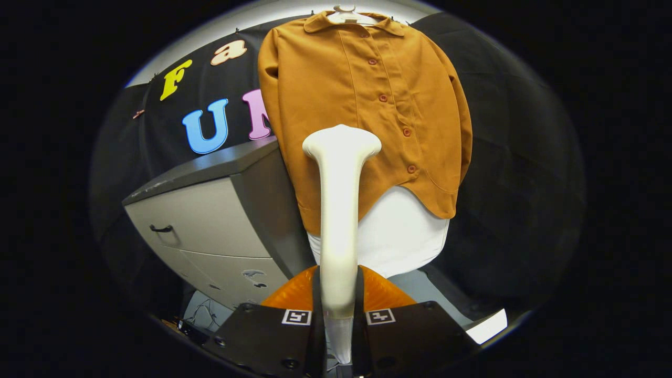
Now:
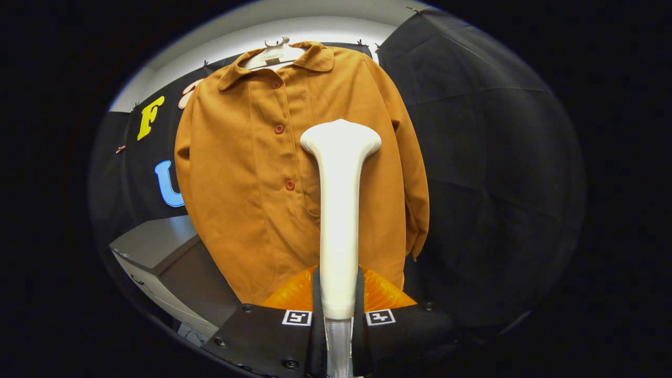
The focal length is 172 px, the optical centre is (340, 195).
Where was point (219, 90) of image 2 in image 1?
[306, 32]
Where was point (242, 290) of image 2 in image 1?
[315, 202]
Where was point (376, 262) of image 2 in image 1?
[438, 175]
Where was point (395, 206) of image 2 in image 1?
[453, 131]
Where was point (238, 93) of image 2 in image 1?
[328, 36]
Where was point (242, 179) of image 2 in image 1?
[338, 90]
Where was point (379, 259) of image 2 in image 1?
[441, 174]
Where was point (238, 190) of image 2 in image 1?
[333, 100]
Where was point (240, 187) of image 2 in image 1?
[336, 97]
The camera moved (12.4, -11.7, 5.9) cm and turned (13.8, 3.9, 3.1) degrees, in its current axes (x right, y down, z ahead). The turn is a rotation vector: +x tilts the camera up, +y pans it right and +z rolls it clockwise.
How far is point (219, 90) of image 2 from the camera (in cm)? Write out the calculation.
In image 1: (306, 32)
Lens distortion: too large to triangulate
Depth by eye ≈ 20.8 cm
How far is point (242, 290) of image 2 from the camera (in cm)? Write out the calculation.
In image 1: (315, 202)
Lens distortion: too large to triangulate
Depth by eye ≈ 24.4 cm
